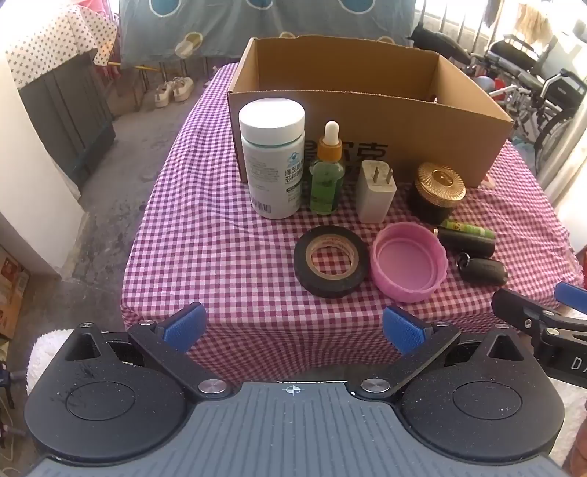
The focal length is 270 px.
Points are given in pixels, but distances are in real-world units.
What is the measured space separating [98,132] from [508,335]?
55.87 inches

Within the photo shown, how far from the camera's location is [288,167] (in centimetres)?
21.6

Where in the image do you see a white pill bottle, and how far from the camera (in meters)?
[273,160], 0.206 meters

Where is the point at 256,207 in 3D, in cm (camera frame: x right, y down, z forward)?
(-3.7, -3.4, 26.1)

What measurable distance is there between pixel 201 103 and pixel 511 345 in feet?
1.595

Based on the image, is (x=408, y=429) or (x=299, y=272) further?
(x=299, y=272)

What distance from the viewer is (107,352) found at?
6.4 cm

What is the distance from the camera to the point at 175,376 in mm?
62

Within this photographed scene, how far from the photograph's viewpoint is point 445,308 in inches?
8.46

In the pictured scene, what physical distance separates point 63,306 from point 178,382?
0.969m

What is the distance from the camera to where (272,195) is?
23.8cm

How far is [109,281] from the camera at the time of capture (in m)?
0.720

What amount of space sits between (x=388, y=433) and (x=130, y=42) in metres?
1.910

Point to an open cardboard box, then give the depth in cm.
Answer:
[367,122], 23.0 cm

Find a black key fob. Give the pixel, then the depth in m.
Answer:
(484, 269), 0.221 m

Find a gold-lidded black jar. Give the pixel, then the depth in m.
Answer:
[438,191], 0.237 m

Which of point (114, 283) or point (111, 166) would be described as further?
point (111, 166)

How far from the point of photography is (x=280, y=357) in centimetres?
25.5

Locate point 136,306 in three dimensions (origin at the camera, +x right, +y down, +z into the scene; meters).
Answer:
(-0.141, 0.058, 0.212)

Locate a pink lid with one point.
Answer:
(409, 262)

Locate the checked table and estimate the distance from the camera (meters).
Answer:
[221, 239], 0.252 meters

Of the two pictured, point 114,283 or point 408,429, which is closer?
point 408,429

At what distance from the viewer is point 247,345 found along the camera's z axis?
0.232 m
